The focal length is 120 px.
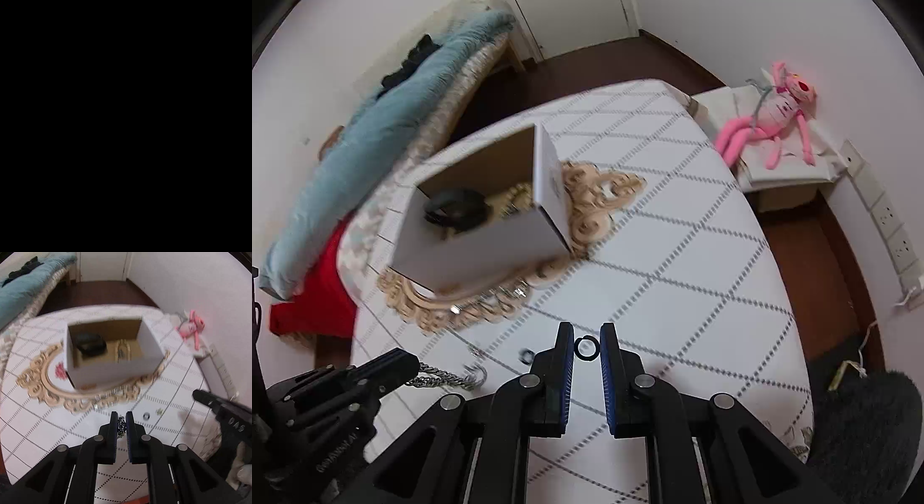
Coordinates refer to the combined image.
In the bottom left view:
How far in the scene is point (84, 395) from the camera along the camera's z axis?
22.1 centimetres

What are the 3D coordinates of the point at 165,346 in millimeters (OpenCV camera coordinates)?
(118, -92, 329)

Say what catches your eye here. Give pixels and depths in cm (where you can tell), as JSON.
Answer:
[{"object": "earring", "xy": [159, 411], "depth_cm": 23.5}, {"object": "ornate cream-framed mirror tray", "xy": [42, 380]}, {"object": "open white cardboard box", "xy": [114, 368], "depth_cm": 19.9}, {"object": "silver metal curb chain", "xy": [121, 426]}]

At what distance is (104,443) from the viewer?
0.066m

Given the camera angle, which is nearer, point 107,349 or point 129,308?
point 107,349

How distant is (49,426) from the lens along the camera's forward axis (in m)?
0.178

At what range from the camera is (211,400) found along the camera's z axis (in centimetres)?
13.6

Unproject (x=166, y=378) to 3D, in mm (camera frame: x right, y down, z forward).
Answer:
(98, -1, 277)

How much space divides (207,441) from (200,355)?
2.307ft

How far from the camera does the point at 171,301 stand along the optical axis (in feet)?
3.131

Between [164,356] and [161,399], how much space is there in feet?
0.305

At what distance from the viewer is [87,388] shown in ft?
0.754

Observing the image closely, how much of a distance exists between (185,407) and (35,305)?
733 millimetres

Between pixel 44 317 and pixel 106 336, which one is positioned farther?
pixel 44 317

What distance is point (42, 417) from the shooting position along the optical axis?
0.182 meters

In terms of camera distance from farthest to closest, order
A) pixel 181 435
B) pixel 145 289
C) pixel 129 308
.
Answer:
pixel 145 289 > pixel 129 308 > pixel 181 435

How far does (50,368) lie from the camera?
0.762 ft

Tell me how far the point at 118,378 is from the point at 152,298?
4.836 ft
